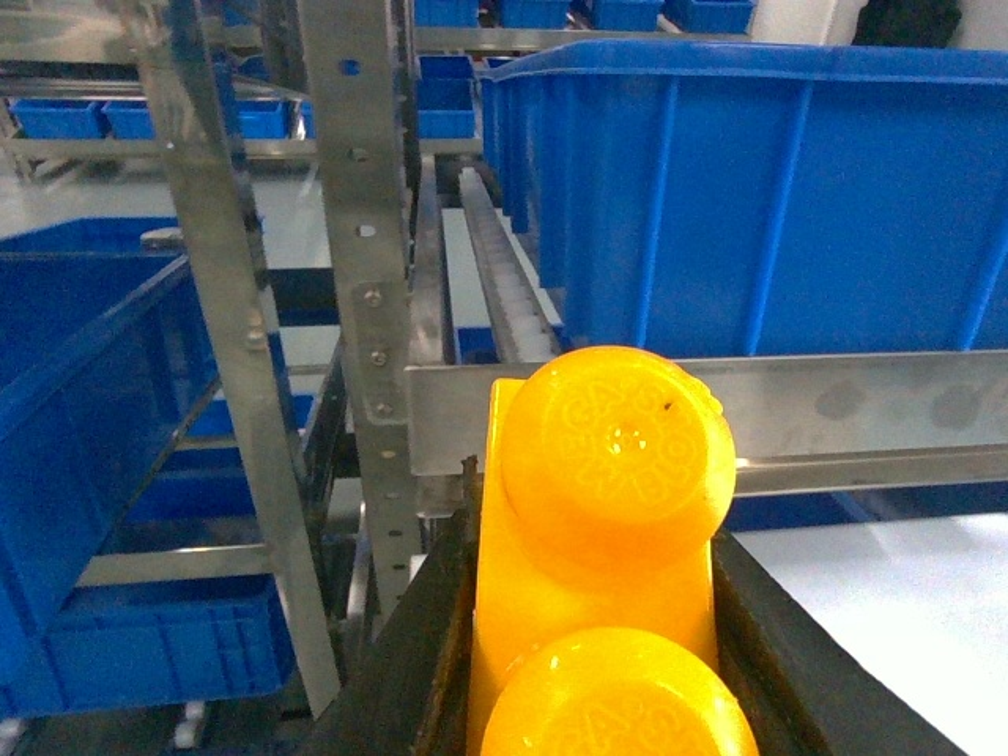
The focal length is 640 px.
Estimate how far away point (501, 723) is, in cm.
6.4
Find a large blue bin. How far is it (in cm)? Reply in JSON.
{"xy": [106, 363], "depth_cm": 52.8}
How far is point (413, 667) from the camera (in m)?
0.065
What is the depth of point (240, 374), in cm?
44.5
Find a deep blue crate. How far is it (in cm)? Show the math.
Pixel: (730, 200)
Edge pixels: (744, 44), (744, 355)
Size in pixels = 355 - 44 = 311 px
Real size: about 16.0 cm
Distance from the camera = focal length * real size / size in pixels = 640 * 16.0 / 311 = 32.9 cm
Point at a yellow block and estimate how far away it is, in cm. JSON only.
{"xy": [610, 484], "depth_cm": 6.9}
